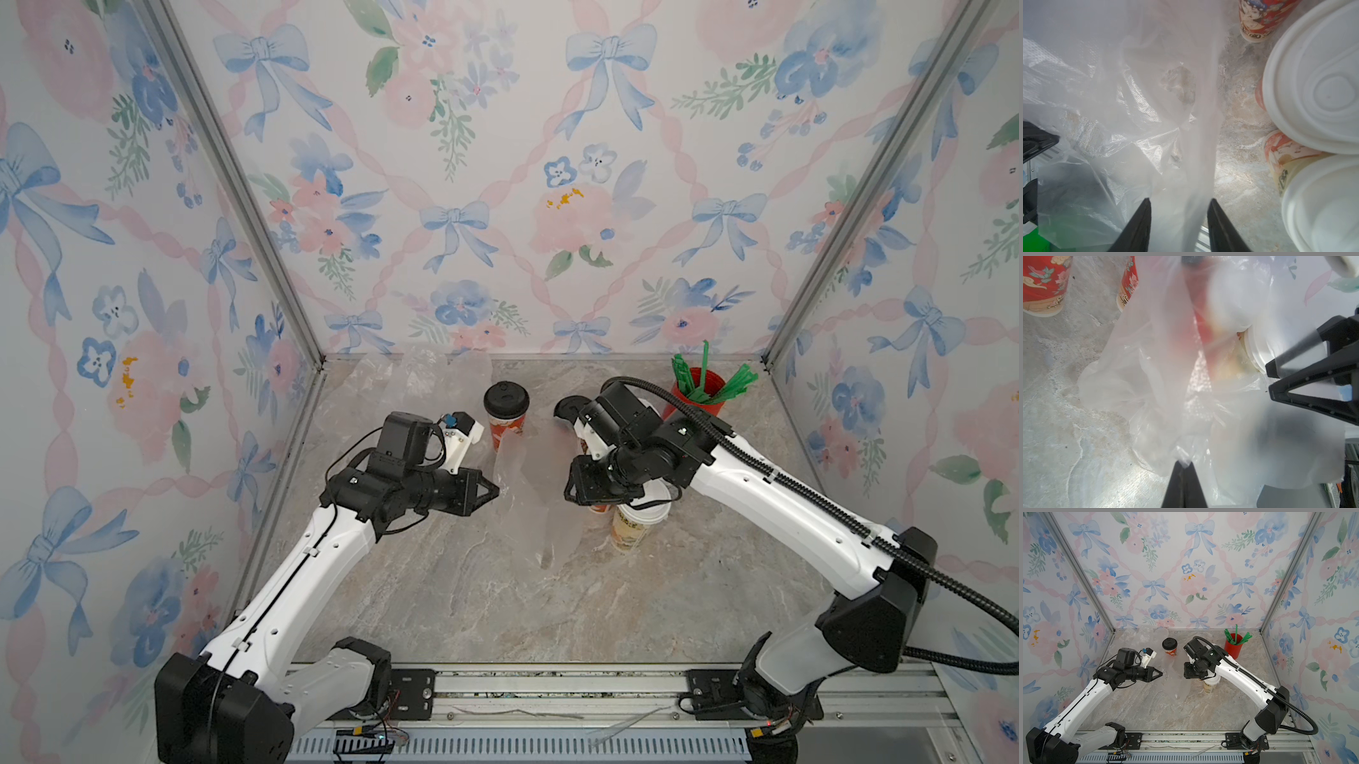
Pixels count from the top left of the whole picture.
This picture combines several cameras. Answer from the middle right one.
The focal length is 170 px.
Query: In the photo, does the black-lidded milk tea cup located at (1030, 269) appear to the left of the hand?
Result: Yes
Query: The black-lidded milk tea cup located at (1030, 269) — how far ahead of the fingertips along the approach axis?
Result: 11.8cm
